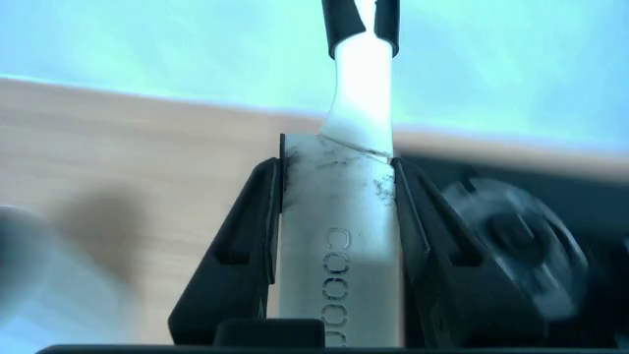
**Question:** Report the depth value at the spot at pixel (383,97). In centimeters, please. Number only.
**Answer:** 14.0

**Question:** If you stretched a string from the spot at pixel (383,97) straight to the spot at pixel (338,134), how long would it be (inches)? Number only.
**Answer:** 1.0

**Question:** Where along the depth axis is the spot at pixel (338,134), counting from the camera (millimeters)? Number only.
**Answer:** 137

